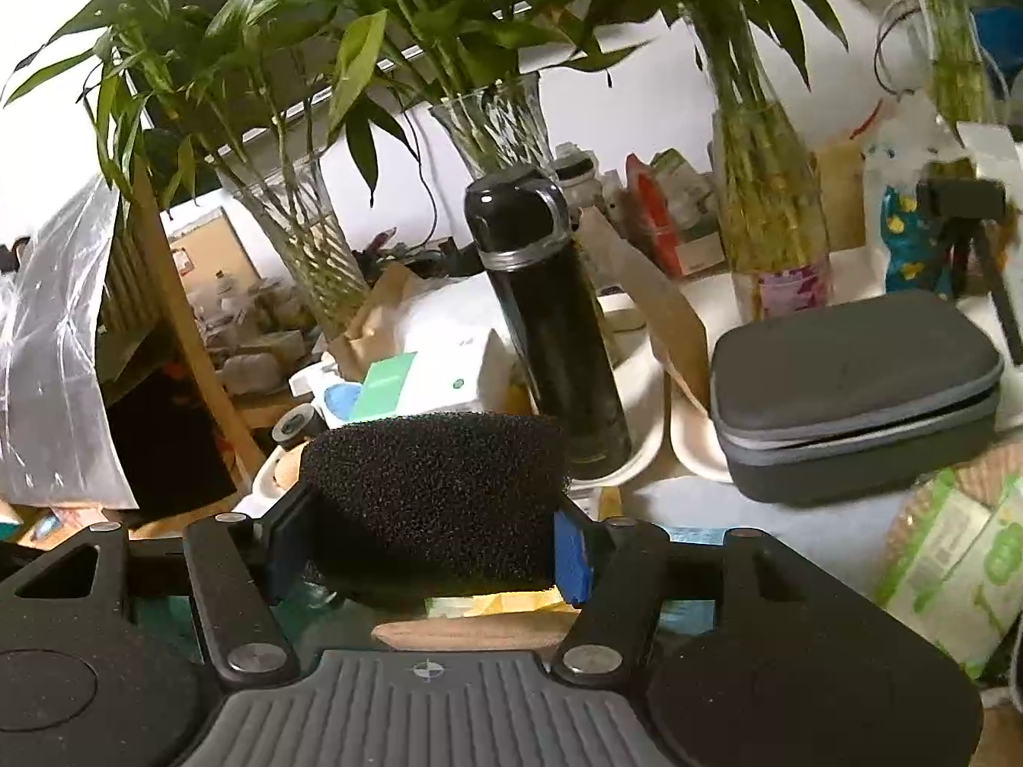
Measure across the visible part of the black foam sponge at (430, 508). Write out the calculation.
True size ≈ 4.0 cm
Edge pixels: (423, 415), (437, 596)
Apparent size = √((437 - 423)² + (596 - 415)²) = 182 px
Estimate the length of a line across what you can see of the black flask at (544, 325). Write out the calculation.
True size ≈ 6.2 cm
Edge pixels: (511, 336), (595, 310)
Apparent size = √((595 - 511)² + (336 - 310)²) = 88 px
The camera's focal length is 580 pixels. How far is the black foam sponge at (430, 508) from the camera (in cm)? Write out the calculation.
Distance from the camera = focal length × true size / apparent size = 580 × 4.0 / 182 = 12.7 cm
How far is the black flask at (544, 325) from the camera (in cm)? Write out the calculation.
Distance from the camera = focal length × true size / apparent size = 580 × 6.2 / 88 = 40.9 cm
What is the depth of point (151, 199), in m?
0.801
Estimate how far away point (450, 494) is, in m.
0.119
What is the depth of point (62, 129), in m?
1.332
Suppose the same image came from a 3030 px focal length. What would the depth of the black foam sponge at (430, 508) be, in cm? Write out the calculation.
Distance from the camera = focal length × true size / apparent size = 3030 × 4.0 / 182 = 66.6 cm
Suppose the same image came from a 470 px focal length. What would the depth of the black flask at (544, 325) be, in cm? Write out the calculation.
Distance from the camera = focal length × true size / apparent size = 470 × 6.2 / 88 = 33.1 cm
